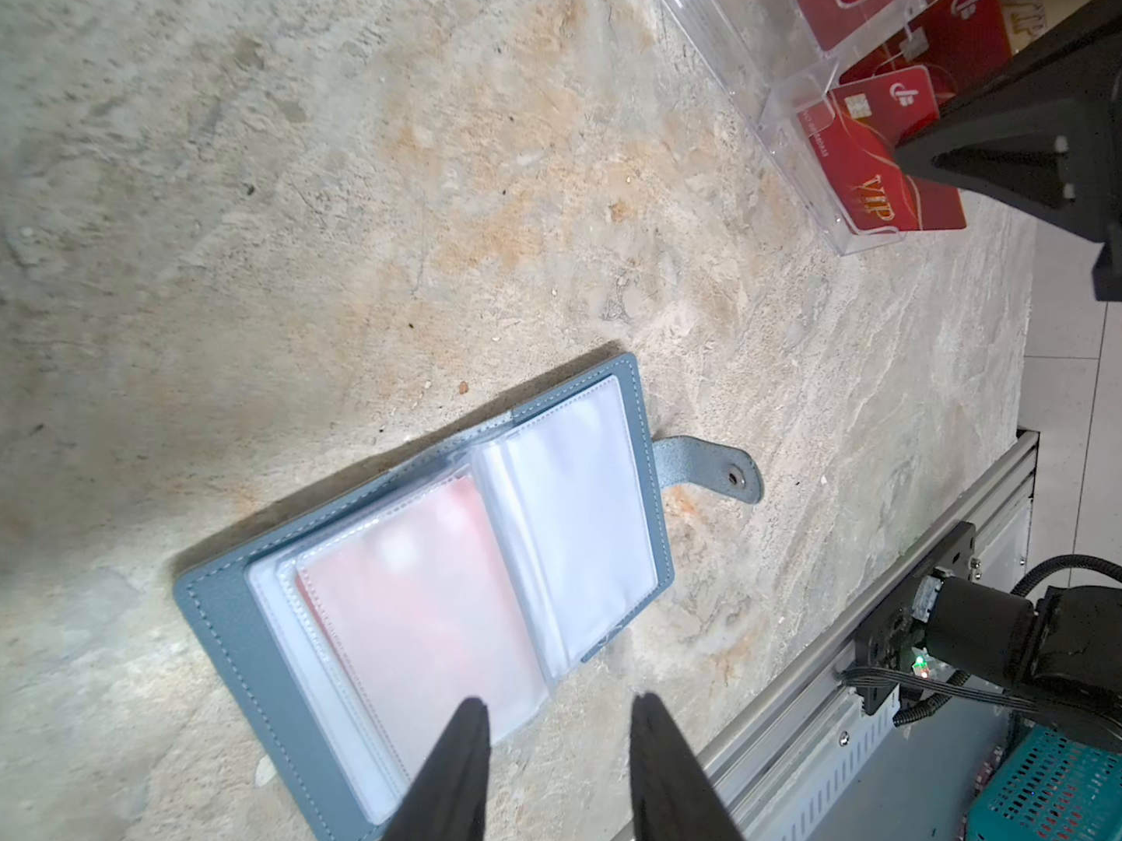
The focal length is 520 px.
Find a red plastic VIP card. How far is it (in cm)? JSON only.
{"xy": [867, 113], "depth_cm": 22.9}
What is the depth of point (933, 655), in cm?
40.7
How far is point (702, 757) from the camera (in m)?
0.28
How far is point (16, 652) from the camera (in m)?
0.12
